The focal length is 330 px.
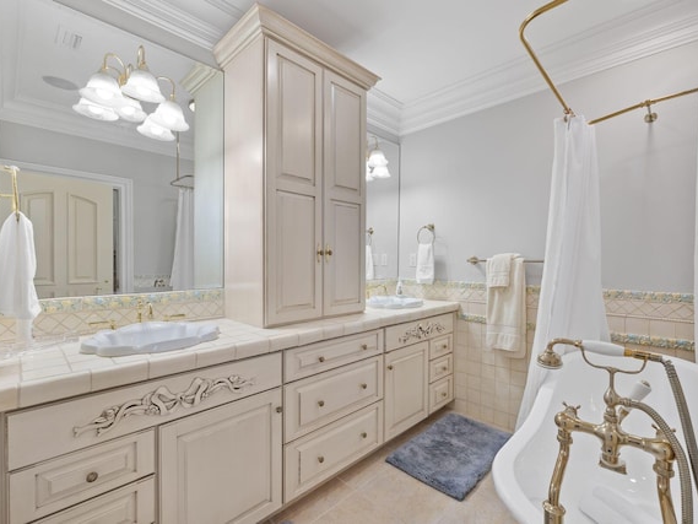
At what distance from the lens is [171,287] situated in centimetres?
179

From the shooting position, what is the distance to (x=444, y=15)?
1841 mm

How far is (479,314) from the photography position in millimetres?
2538

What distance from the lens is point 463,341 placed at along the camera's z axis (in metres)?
2.62

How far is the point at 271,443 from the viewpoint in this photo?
4.81 feet

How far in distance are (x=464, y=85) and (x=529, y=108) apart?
0.52 meters

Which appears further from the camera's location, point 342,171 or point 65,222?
point 342,171

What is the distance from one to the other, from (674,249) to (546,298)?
0.78 metres

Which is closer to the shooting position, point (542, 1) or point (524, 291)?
point (542, 1)

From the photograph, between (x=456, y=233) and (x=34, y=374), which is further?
(x=456, y=233)

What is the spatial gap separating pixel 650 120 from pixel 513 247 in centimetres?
104

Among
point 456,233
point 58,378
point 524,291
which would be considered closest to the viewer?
point 58,378

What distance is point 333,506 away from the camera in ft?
5.46

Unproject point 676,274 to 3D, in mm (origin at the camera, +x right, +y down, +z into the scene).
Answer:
(1853, 70, 1797)

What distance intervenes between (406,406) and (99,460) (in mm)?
1662

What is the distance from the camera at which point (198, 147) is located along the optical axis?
191 cm

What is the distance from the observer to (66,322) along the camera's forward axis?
1.47 m

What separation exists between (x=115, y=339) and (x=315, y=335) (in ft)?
2.81

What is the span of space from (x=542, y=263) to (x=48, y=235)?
9.17ft

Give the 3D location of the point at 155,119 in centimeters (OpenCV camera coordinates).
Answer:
(-101, -75, 174)

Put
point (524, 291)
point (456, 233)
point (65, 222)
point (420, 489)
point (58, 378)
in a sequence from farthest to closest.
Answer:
1. point (456, 233)
2. point (524, 291)
3. point (420, 489)
4. point (65, 222)
5. point (58, 378)

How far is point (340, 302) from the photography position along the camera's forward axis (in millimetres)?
2012

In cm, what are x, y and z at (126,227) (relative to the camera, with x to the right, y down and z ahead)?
(-112, -17, 168)
